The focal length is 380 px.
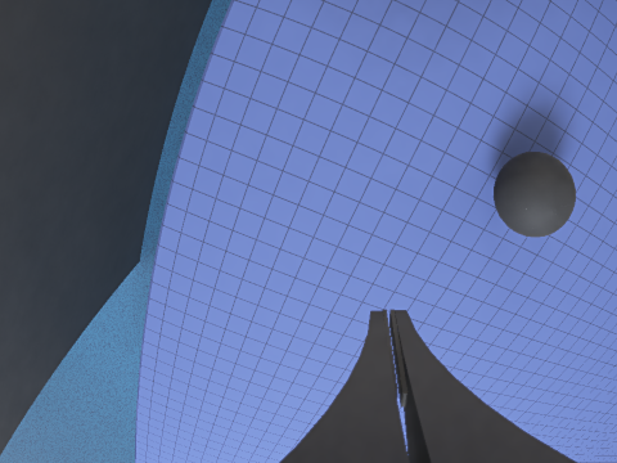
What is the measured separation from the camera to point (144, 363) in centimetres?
24.8

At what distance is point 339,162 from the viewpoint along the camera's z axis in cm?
17.6

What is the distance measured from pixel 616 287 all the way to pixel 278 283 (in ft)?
0.719

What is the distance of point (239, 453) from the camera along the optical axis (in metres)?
0.289

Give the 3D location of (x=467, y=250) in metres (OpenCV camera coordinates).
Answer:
(0.084, 0.010, 0.190)

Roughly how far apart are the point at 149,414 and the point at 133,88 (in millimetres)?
708

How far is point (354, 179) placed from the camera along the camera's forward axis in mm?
179

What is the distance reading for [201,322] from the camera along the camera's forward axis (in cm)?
22.5

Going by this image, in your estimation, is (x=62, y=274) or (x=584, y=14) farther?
(x=62, y=274)

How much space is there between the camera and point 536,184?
0.447 ft

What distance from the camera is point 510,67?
0.148m

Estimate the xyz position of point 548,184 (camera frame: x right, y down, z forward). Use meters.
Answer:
(0.097, -0.019, 0.134)

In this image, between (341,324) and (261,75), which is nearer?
(261,75)

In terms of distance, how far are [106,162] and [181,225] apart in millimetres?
711

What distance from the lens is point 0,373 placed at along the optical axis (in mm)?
536

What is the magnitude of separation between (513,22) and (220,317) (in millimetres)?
222
